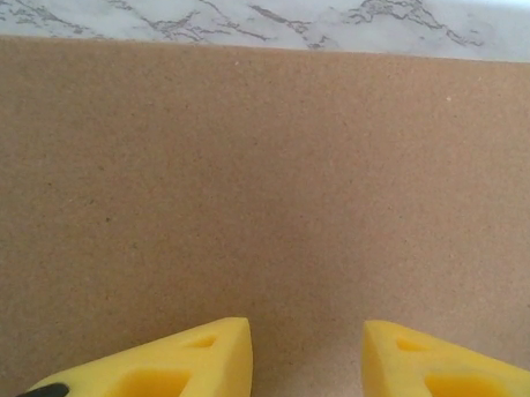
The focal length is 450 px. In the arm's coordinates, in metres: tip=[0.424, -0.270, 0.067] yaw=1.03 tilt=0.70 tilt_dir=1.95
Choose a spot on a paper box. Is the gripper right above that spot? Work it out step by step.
Paper box: pixel (305, 181)
Going straight down, the gripper lands at: (288, 332)
Offset right in the image ≈ 0.003 m
Offset up in the image ≈ 0.034 m
Image right, in the arm's axes = (cos(yaw), sin(yaw)) = (cos(1.03), sin(1.03)) = (0.515, 0.857)
Image up, in the arm's axes = (-sin(yaw), cos(yaw)) = (-0.857, 0.515)
Move = offset right × image right + offset up × image up = 0.003 × (0.515, 0.857) + 0.034 × (-0.857, 0.515) = (-0.028, 0.020) m
Target = tip + move = (0.424, -0.270) + (-0.028, 0.020) = (0.396, -0.250) m
Distance to move = √((-0.028)² + 0.020²) = 0.034 m
Lined up (within 0.02 m)? 0.034 ≥ 0.02, so no
